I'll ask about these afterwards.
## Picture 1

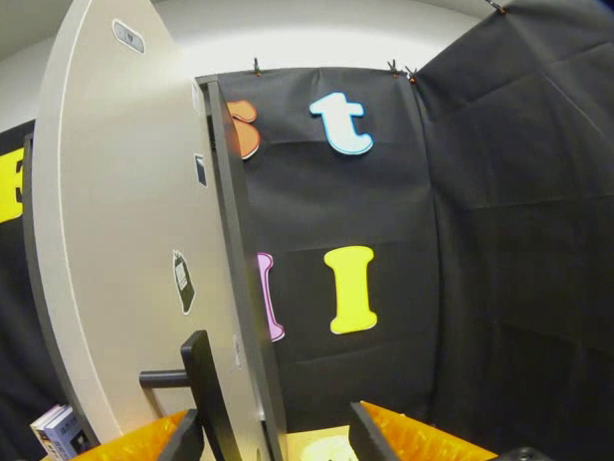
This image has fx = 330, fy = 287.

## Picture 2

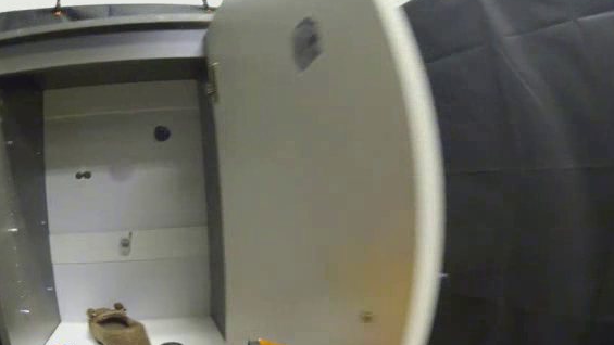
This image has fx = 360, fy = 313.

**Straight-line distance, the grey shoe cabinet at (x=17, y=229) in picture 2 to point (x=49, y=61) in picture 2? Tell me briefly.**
About 12.1 inches apart.

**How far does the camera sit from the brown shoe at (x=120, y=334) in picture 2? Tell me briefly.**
I'd estimate 17.0 inches.

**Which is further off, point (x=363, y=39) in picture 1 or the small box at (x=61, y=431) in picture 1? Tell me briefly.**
Point (x=363, y=39) in picture 1 is the more distant one.

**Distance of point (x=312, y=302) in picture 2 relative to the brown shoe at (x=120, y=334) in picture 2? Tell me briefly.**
Around 14.7 inches.

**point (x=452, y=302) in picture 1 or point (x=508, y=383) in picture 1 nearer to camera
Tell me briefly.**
point (x=508, y=383) in picture 1

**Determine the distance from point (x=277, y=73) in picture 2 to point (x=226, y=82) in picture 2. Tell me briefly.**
5.8 inches

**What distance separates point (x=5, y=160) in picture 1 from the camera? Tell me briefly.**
It's about 29.3 inches away.

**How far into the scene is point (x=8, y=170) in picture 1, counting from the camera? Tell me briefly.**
About 29.3 inches from the camera.

